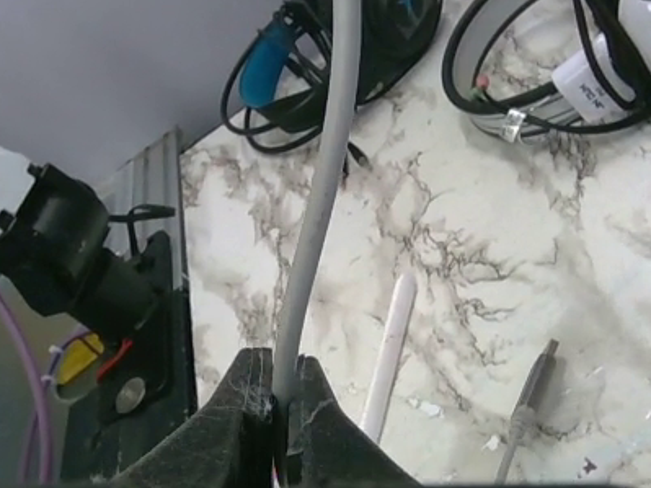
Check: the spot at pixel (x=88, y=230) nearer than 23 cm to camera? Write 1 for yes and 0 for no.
0
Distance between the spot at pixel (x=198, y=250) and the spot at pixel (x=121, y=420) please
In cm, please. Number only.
16.5
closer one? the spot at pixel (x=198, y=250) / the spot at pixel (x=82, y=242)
spot at pixel (x=82, y=242)
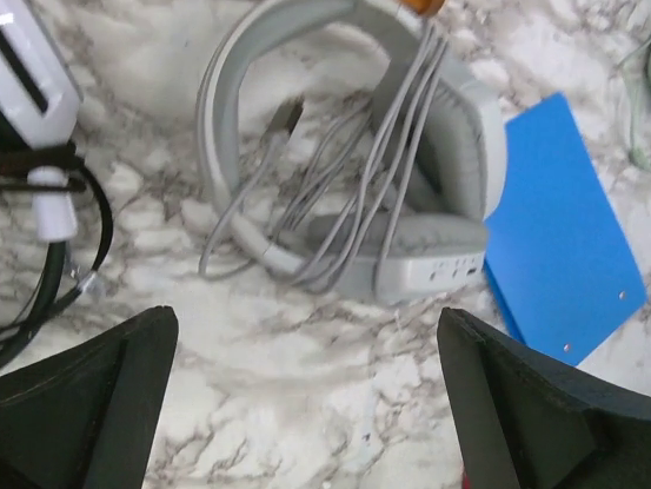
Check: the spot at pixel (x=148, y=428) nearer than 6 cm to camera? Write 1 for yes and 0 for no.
0
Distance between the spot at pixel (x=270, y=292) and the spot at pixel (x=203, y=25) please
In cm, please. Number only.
17.8
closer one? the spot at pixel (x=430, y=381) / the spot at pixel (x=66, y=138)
spot at pixel (x=66, y=138)
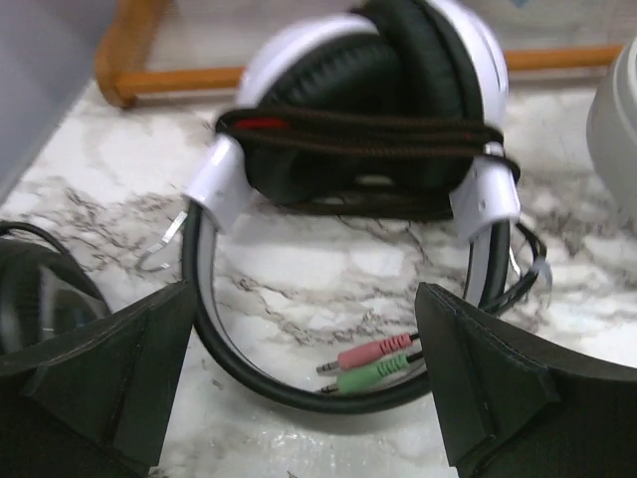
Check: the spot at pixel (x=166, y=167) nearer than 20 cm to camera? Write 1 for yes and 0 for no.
0
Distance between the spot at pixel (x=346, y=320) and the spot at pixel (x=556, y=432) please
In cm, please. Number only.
14.0
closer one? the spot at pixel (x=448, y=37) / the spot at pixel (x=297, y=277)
spot at pixel (x=448, y=37)
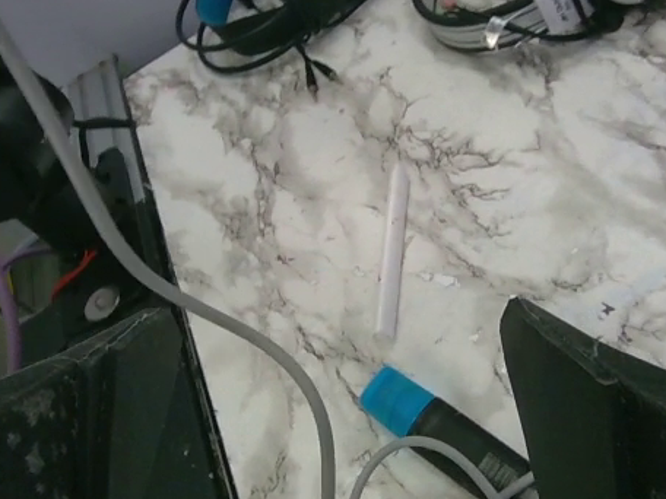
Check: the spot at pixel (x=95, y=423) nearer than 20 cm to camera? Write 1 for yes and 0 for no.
1
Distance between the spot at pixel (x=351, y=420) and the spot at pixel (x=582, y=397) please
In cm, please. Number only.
21.6
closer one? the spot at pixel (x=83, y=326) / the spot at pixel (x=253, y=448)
spot at pixel (x=253, y=448)
